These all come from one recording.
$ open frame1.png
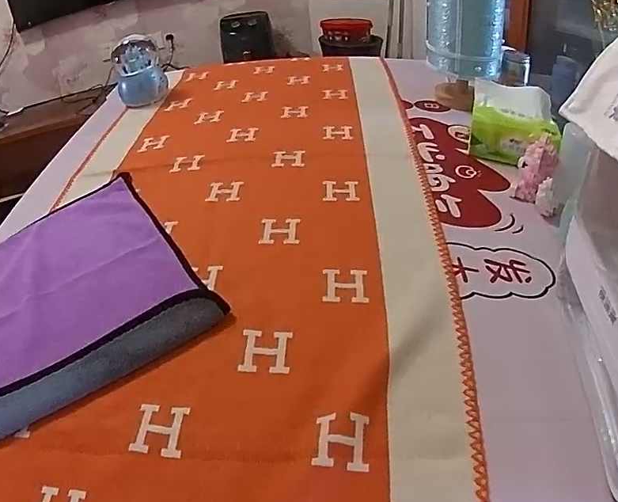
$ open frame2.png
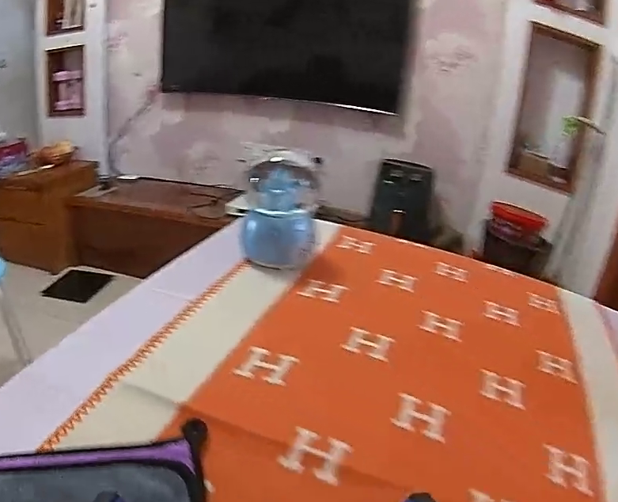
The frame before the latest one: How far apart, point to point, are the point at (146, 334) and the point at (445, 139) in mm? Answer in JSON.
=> {"value_mm": 547}
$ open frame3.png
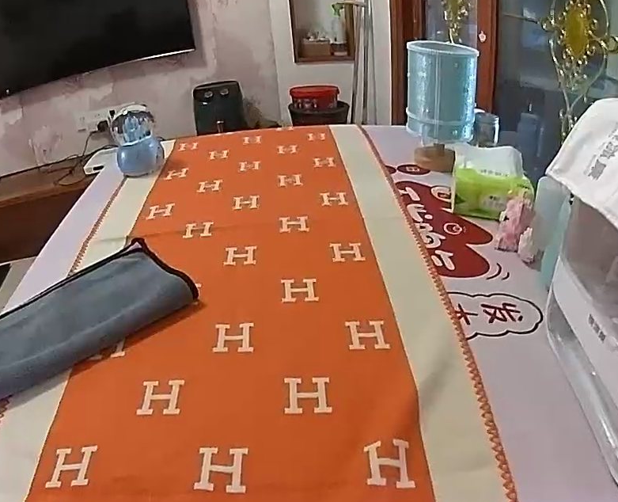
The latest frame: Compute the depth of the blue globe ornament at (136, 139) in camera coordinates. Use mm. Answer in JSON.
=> {"value_mm": 982}
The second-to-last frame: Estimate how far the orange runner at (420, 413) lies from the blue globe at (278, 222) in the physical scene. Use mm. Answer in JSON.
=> {"value_mm": 318}
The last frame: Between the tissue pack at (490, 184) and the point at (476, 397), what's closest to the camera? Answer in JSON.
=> {"value": "point at (476, 397)"}
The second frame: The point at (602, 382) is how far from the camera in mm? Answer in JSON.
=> {"value_mm": 500}
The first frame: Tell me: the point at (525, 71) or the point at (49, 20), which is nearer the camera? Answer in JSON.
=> {"value": "point at (525, 71)"}
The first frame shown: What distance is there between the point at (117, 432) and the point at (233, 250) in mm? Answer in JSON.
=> {"value_mm": 241}
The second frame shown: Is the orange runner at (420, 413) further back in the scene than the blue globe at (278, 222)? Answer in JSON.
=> {"value": false}
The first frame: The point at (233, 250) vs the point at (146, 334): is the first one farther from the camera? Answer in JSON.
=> {"value": true}
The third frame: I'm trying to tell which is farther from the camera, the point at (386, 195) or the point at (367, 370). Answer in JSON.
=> {"value": "point at (386, 195)"}
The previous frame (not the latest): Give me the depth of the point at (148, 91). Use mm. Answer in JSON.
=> {"value_mm": 2260}
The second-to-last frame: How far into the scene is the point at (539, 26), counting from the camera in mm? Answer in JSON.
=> {"value_mm": 1586}
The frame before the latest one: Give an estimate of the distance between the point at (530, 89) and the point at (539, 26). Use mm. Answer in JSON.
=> {"value_mm": 272}
